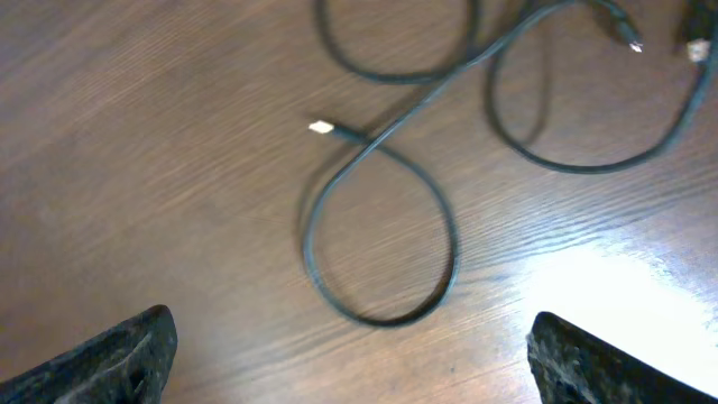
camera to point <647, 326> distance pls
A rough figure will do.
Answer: ~29 cm.
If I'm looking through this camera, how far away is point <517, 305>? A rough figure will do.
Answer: ~30 cm.
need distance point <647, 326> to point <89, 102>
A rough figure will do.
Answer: ~50 cm.
